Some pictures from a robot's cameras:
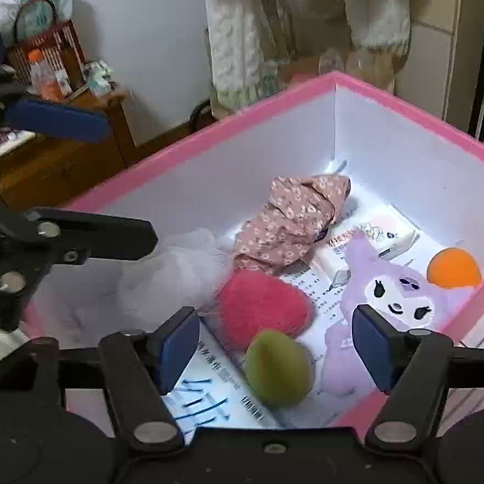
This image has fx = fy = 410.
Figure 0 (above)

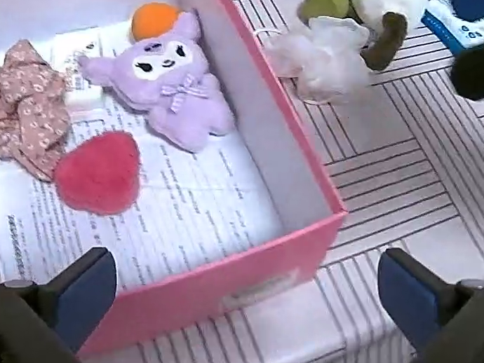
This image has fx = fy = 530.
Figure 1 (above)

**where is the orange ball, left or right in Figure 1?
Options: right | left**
left

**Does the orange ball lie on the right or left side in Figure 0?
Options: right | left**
right

